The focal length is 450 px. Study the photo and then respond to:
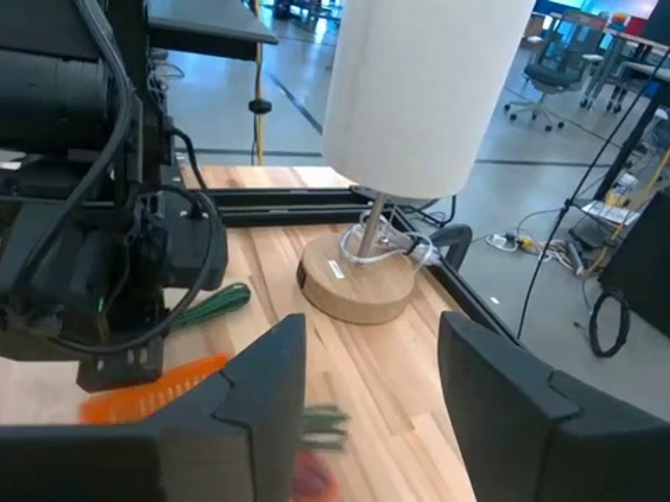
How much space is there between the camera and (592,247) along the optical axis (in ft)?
8.84

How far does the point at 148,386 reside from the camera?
334 millimetres

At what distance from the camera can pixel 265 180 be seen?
0.73 metres

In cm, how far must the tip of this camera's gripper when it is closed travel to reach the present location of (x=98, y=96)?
19.4

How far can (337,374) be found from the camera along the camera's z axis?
44.7 cm

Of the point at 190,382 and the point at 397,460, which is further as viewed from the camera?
the point at 397,460

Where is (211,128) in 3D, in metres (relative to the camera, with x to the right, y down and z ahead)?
(-0.827, -0.817, 3.026)

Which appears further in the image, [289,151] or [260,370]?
[289,151]

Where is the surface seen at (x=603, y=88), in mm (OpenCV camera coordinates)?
(3235, -1957, 5429)

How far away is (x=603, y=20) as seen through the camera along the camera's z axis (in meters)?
4.39

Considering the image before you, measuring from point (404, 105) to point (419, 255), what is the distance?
25.3cm

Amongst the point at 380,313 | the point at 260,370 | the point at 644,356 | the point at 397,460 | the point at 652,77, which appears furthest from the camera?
the point at 652,77

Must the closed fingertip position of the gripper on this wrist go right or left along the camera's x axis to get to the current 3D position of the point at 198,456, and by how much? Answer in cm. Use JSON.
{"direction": "left", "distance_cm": 2.2}

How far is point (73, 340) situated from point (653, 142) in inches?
150.99

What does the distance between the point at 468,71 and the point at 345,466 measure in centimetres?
33.7

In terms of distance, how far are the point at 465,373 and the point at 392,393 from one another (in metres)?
0.37

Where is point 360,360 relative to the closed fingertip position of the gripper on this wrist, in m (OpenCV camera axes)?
(0.017, 0.095, 0.361)

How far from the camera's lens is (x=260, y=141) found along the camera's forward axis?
1.29 m

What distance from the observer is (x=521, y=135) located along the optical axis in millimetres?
4501

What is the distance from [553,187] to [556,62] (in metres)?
1.94

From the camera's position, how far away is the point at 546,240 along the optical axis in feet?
9.07

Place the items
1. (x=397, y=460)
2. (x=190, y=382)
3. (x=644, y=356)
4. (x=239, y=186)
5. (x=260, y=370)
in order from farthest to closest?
(x=644, y=356) → (x=239, y=186) → (x=397, y=460) → (x=190, y=382) → (x=260, y=370)

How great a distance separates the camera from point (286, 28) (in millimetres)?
5315

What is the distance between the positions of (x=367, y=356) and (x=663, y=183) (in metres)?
3.07

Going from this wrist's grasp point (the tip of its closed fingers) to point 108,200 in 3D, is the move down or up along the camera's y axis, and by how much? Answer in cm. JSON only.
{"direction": "up", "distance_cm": 4.7}

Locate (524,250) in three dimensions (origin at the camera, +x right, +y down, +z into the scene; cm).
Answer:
(108.4, -0.3, 259.4)
